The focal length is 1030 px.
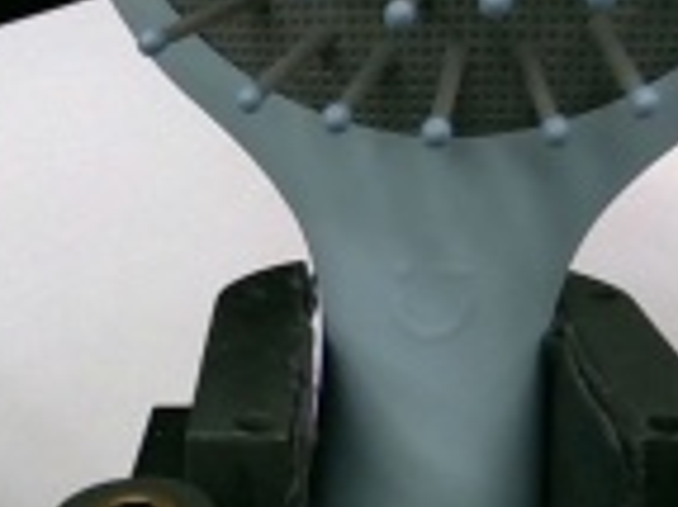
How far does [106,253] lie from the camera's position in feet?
1.08

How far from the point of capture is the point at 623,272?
12.32 inches

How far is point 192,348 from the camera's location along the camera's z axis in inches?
11.33

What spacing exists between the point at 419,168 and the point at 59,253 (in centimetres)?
26.4

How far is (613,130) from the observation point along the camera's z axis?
0.08 m

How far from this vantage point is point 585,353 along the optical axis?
8.6cm

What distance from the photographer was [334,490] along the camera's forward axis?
8.9cm

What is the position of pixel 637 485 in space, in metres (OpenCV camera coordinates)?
(0.021, 0.016, 0.072)

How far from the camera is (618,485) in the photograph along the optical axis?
0.07m

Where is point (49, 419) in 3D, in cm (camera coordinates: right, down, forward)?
(-7.5, 4.3, 26.5)

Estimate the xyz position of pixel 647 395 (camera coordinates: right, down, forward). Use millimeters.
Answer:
(23, 11, 78)

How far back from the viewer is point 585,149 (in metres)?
0.08

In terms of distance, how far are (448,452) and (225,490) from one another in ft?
0.07

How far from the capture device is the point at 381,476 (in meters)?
0.09

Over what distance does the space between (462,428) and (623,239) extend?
25.4 cm

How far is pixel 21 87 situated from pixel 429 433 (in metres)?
0.39
